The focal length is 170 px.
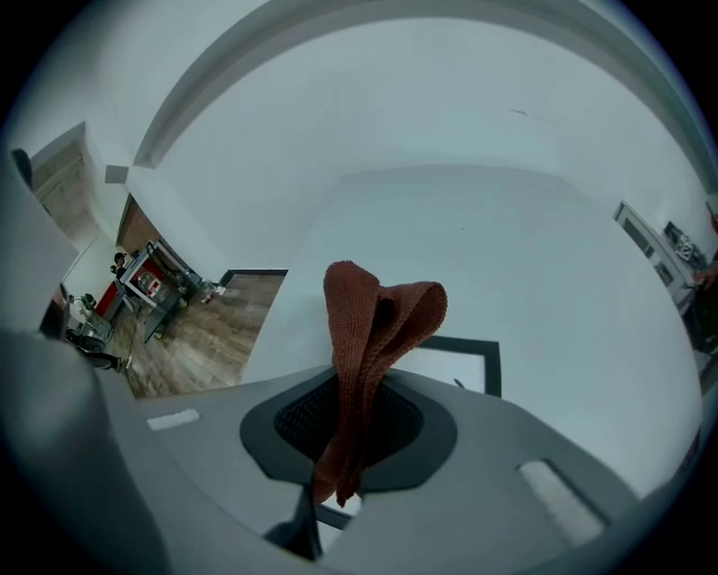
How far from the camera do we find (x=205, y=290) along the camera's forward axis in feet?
5.512

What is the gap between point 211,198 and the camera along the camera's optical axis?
2.778 ft

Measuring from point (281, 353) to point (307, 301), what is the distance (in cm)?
8.0

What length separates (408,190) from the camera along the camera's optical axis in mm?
411

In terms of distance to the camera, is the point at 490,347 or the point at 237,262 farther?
the point at 237,262

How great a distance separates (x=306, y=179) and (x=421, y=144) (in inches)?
20.01

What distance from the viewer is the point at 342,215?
389 mm

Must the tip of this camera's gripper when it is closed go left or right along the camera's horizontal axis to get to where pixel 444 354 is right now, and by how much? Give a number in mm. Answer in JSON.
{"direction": "right", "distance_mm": 93}

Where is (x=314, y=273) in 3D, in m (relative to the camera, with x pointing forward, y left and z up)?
(0.274, 0.072, 0.017)

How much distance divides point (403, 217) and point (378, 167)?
1.400 ft

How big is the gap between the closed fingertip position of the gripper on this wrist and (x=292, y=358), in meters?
0.114

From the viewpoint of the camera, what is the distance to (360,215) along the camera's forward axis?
370mm

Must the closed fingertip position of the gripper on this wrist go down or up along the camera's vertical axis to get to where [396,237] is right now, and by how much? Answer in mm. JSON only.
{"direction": "up", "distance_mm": 134}

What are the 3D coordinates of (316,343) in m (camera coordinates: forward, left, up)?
(0.193, 0.049, -0.071)

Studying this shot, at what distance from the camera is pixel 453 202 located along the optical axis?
0.332m

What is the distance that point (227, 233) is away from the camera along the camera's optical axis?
3.606 feet

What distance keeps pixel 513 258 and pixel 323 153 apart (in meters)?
0.733

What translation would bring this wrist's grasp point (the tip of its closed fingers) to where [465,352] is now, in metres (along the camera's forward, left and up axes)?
(0.039, -0.113, -0.015)

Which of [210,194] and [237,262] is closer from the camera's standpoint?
[210,194]

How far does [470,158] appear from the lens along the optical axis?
490 mm

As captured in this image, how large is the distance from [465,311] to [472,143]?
68.1cm

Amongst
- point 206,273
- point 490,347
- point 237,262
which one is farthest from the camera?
point 206,273

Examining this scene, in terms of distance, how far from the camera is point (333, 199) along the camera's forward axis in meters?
0.470

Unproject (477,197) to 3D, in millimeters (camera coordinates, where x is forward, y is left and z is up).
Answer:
(331, -285, 207)

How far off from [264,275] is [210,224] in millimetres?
690

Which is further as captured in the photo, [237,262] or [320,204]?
[237,262]

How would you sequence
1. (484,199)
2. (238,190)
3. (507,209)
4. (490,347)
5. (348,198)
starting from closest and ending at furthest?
(490,347) < (507,209) < (484,199) < (348,198) < (238,190)
